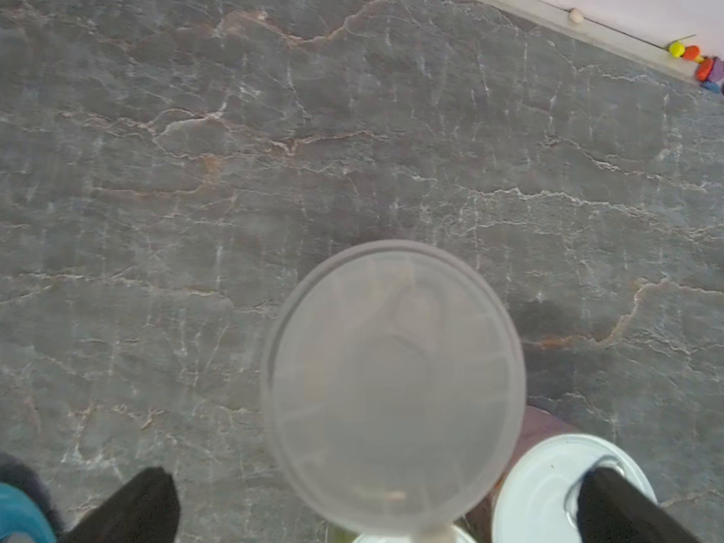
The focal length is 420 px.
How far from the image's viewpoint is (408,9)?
0.26m

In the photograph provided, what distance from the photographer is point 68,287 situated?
0.24 meters

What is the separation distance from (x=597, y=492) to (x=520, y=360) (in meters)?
0.03

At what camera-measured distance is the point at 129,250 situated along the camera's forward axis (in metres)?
0.24

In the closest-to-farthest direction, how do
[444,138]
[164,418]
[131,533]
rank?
[131,533]
[164,418]
[444,138]

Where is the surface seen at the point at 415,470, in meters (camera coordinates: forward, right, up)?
(0.102, 0.013, -0.044)

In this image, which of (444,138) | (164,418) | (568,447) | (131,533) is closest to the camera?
(131,533)

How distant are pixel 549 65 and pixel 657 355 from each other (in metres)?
0.18

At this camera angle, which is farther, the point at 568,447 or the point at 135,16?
the point at 135,16

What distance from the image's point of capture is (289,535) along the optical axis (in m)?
0.24

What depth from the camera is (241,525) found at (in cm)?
23.5

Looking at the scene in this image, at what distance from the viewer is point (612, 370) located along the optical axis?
253 millimetres

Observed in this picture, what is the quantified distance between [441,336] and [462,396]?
14 millimetres

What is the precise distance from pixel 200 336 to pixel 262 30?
6.96 inches

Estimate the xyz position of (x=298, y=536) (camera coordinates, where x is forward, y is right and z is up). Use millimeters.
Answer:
(236, -34, -133)

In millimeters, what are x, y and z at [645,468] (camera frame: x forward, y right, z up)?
(249, 165, -107)

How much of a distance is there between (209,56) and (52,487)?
0.786 feet

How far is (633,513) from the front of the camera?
0.07m

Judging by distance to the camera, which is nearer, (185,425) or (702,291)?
(185,425)

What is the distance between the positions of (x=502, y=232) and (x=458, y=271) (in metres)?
0.16

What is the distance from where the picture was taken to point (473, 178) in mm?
257

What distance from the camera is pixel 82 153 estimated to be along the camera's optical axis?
9.66 inches

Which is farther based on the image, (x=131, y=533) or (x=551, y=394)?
(x=551, y=394)
